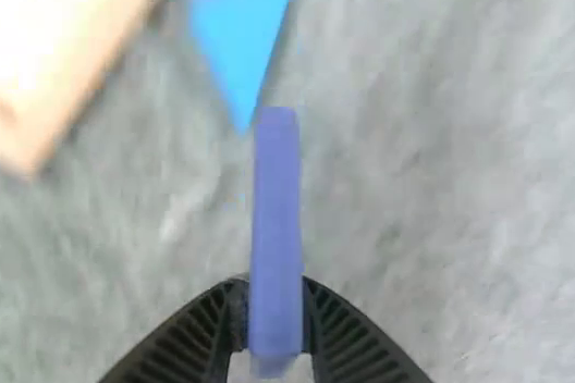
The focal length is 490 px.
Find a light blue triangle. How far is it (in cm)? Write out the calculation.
Position in the image: (240, 24)
Edges: (190, 14), (276, 42)
Apparent span = √((276 - 190)² + (42 - 14)²) = 90 px
Actual span ≈ 2.5 cm
Depth = focal length × actual span / apparent span = 490 × 2.5 / 90 = 13.6 cm
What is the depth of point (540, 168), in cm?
20.7
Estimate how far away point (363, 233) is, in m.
0.19
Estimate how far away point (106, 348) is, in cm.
16.8
